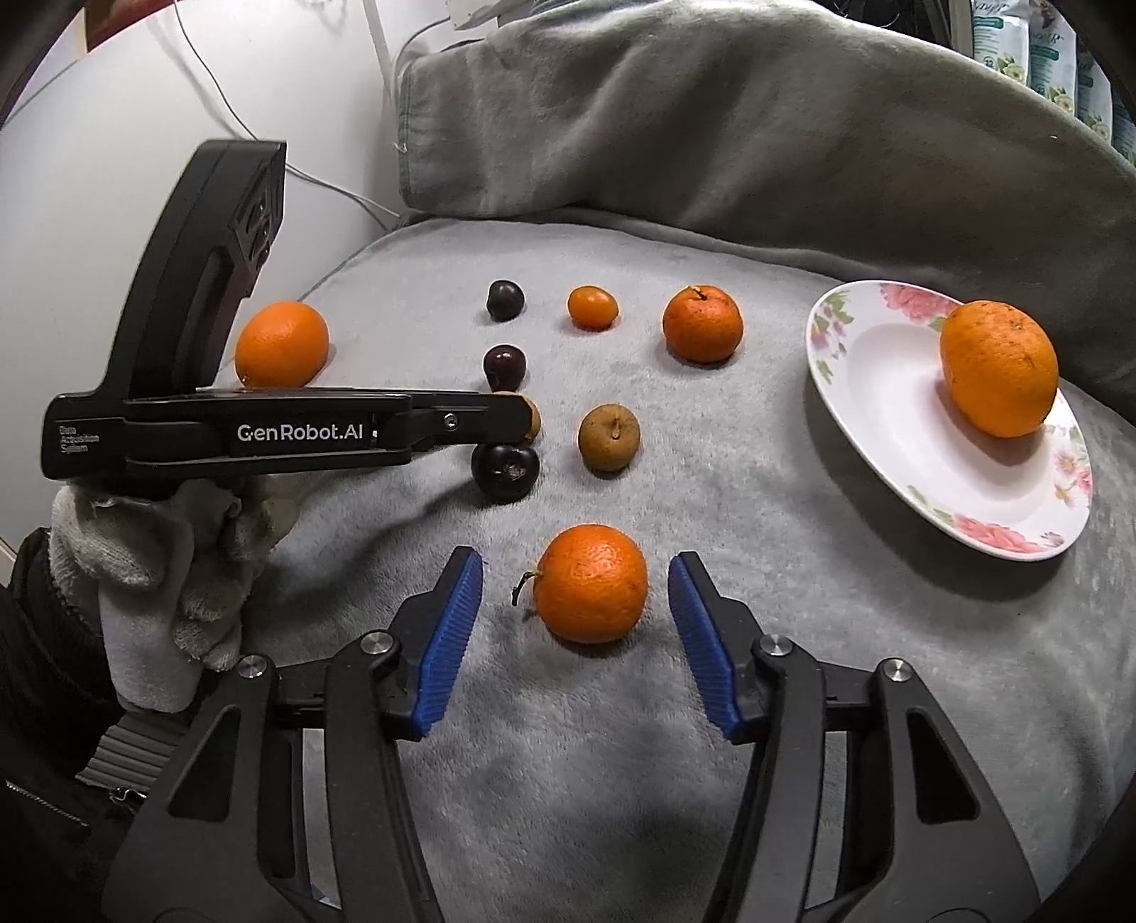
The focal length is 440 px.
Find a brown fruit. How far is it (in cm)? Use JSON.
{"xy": [609, 431], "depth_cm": 17.0}
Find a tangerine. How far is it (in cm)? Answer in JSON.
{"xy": [589, 588], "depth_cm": 11.5}
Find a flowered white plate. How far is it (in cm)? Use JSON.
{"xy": [905, 405], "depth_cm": 17.1}
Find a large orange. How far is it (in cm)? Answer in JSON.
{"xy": [282, 347], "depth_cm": 23.5}
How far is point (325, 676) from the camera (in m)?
0.065
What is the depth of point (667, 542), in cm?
15.3
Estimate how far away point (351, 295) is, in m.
0.341
